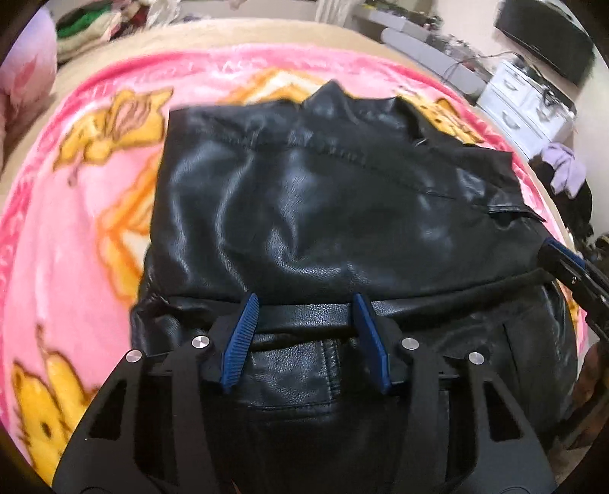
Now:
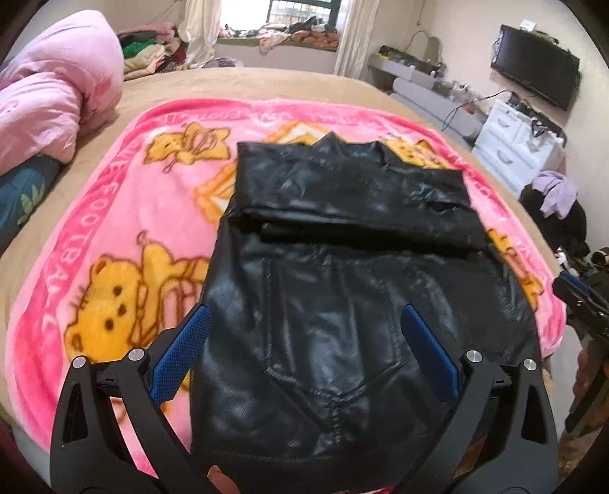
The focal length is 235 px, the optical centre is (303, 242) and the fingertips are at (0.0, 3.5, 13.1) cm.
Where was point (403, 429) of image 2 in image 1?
out of view
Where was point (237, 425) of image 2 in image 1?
out of view
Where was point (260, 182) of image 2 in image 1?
[201, 213]
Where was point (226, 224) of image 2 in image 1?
[142, 326]
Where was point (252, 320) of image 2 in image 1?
out of view
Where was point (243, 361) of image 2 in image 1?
out of view
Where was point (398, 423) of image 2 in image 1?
out of view
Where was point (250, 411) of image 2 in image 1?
out of view
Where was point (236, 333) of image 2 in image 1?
out of view
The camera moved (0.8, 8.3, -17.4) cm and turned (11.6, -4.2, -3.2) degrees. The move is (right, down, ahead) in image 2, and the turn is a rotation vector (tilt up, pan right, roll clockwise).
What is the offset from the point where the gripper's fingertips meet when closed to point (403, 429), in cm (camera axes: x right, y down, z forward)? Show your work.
Same point in image 1: out of view, so can't triangulate
Estimated depth ≈ 14.1 cm
Right of the camera ≈ 8.6 cm
Down from the camera ≈ 16.2 cm
From the fingertips = (right, down, depth) - fingertips = (8.6, 16.2, 14.1) - (0.0, 3.5, 13.1) = (8.6, 12.7, 1.0) cm
Between the fingers? no
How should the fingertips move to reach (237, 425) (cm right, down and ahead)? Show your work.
Same point in image 1: out of view, so can't triangulate
Estimated depth ≈ 12.6 cm
Right of the camera ≈ -4.8 cm
Down from the camera ≈ 13.3 cm
From the fingertips = (right, down, depth) - fingertips = (-4.8, 13.3, 12.6) - (0.0, 3.5, 13.1) = (-4.8, 9.8, -0.5) cm
Between the fingers? no
